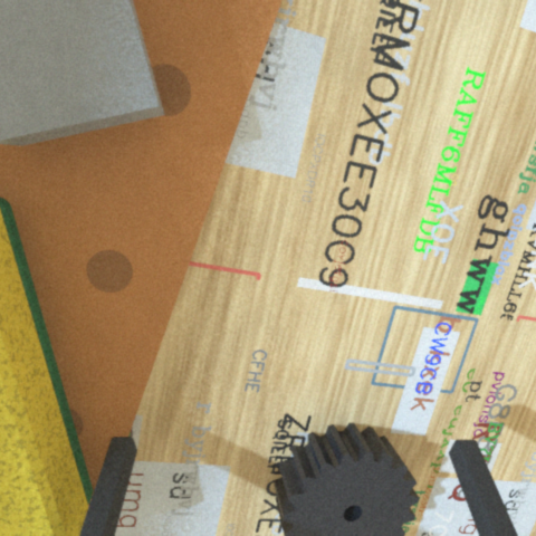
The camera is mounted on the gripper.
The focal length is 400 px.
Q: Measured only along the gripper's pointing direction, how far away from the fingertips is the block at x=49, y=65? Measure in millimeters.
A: 30 millimeters in the pointing direction.
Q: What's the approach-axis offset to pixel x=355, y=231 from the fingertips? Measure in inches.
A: Estimated 1.8 inches.
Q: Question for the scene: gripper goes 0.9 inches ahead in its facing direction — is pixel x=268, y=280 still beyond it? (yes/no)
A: yes
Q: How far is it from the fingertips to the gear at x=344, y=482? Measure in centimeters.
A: 2.8 centimeters from the fingertips.
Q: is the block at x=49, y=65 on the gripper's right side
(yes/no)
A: no
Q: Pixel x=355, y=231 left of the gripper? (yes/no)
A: no
